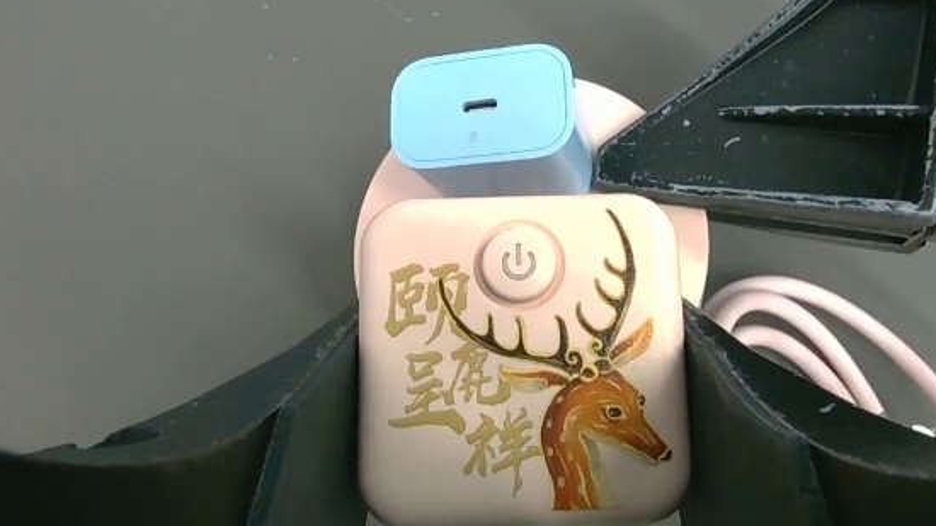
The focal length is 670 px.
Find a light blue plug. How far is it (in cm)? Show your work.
Position in the image: (482, 120)
Opposite edges: (389, 125), (575, 118)
Apparent span = √((575 - 389)² + (125 - 118)²) = 186 px
True span ≈ 4.5 cm
Depth = focal length × true span / apparent span = 670 × 4.5 / 186 = 16.2 cm
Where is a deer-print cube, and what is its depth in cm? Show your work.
Position in the image: (523, 400)
Opposite edges: (520, 197), (525, 524)
Apparent span = √((525 - 520)² + (524 - 197)²) = 327 px
True span ≈ 5.2 cm
Depth = focal length × true span / apparent span = 670 × 5.2 / 327 = 10.7 cm
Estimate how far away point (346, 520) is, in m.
0.111
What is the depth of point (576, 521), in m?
0.102
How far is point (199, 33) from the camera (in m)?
0.246
